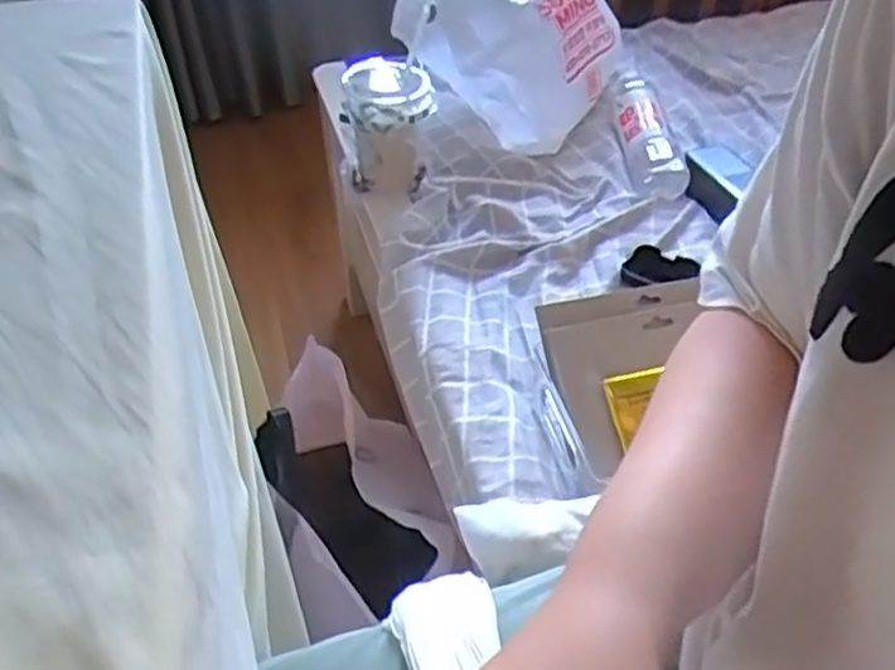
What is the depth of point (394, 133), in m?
0.85
